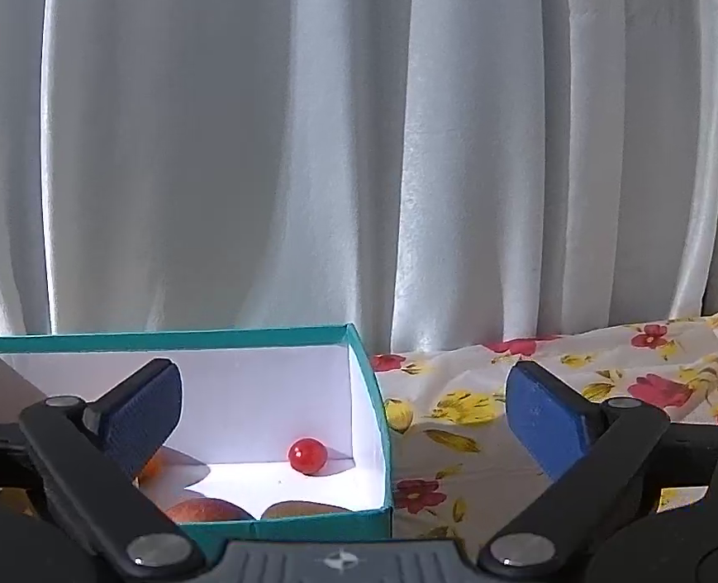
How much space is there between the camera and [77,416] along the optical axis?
0.304 feet

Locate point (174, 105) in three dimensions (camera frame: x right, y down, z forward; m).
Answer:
(-0.164, -0.164, 0.514)

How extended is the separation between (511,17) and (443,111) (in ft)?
0.355

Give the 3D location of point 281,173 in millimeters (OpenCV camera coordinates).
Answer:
(-72, -108, 560)

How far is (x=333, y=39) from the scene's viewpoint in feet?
1.679

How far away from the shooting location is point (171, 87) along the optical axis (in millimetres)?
507

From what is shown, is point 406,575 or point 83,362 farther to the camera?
point 83,362

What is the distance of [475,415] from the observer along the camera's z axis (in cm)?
49.5

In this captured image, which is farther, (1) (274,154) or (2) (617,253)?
(2) (617,253)

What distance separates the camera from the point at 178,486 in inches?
16.07

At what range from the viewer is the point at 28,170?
513 millimetres

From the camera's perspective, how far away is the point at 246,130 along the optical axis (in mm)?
539

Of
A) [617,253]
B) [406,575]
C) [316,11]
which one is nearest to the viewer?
[406,575]

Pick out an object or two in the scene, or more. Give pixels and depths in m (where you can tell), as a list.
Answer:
- red tomato [306, 456]: 0.420 m
- reddish fruit [206, 511]
- box [367, 522]: 0.224 m

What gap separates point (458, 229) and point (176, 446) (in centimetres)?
32.2

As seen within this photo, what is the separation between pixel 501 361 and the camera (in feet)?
1.925

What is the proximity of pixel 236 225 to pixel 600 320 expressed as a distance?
40.0 centimetres

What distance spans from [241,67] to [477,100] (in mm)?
216
